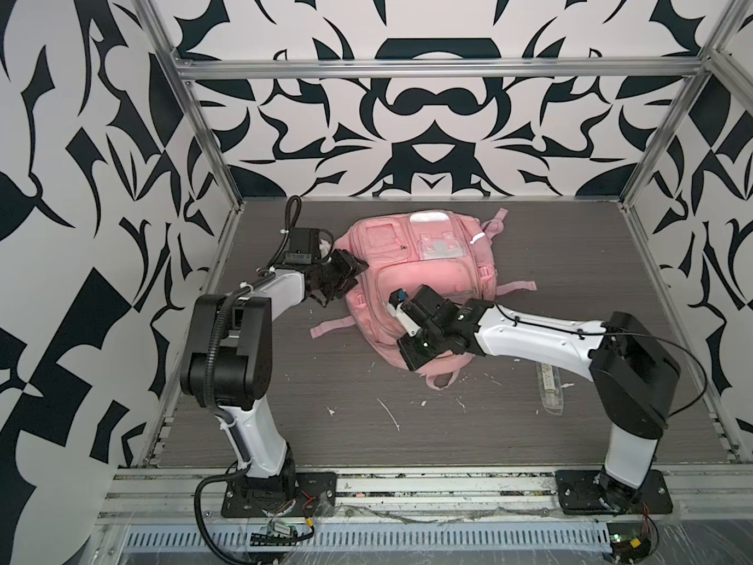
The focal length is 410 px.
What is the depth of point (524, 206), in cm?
124.2
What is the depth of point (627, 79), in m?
1.004
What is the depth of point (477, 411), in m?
0.858
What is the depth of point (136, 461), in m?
0.834
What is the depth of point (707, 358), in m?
0.958
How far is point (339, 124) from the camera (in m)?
1.096
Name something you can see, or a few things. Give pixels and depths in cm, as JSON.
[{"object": "white slotted cable duct", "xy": [233, 540], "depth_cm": 71.3}, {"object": "aluminium frame rail", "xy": [143, 496], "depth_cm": 76.6}]
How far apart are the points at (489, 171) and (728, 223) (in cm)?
58.4
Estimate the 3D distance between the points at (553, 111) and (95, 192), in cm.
101.7
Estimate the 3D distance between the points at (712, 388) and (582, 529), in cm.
47.1
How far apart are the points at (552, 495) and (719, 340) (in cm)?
51.4
